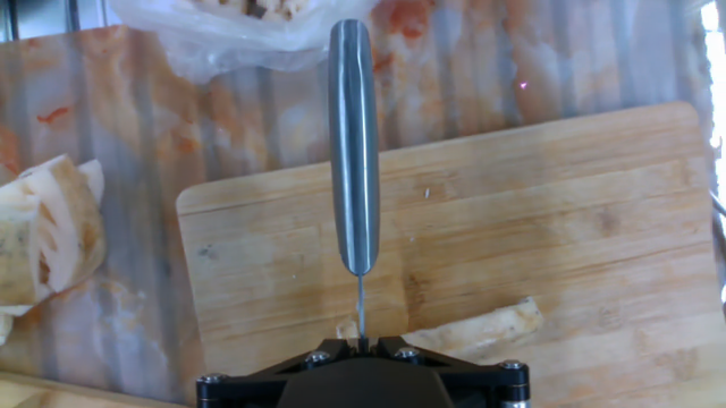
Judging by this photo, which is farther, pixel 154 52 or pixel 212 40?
pixel 154 52

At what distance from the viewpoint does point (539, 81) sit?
1.134 feet

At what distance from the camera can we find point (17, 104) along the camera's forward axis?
0.338 metres

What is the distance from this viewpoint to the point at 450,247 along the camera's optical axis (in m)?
0.328

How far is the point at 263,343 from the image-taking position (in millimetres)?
325

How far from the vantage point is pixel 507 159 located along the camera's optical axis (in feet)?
1.080

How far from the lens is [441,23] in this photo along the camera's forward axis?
0.344m

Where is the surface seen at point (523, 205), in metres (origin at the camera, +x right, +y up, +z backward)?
(0.100, 0.004, -0.329)

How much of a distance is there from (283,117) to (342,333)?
147mm

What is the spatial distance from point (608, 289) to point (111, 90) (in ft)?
1.144

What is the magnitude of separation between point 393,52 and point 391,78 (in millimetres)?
17

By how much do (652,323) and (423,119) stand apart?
0.653ft

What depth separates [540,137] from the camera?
1.081ft

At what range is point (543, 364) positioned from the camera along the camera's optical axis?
0.329m

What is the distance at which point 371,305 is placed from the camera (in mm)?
327

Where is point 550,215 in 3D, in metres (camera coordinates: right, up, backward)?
(0.117, -0.003, -0.330)

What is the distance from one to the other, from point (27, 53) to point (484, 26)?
0.304 meters

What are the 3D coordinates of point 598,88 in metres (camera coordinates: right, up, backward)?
(0.155, 0.082, -0.347)

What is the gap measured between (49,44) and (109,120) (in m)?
0.064

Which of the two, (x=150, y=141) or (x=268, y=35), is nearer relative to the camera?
(x=268, y=35)

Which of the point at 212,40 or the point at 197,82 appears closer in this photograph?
the point at 212,40
